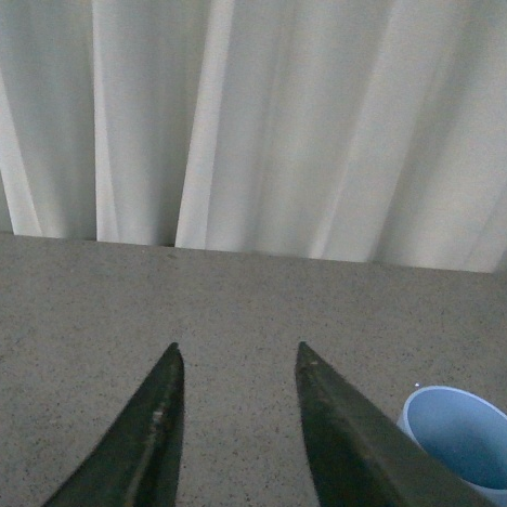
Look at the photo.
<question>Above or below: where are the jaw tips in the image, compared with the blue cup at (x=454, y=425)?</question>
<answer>above</answer>
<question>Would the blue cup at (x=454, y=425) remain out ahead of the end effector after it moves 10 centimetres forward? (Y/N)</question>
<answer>Y</answer>
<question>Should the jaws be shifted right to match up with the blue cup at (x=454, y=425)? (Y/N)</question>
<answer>Y</answer>
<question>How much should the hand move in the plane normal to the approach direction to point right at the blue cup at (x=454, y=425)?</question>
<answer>right by 18.4 centimetres and down by 18.9 centimetres</answer>
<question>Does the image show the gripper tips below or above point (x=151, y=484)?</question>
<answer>above</answer>
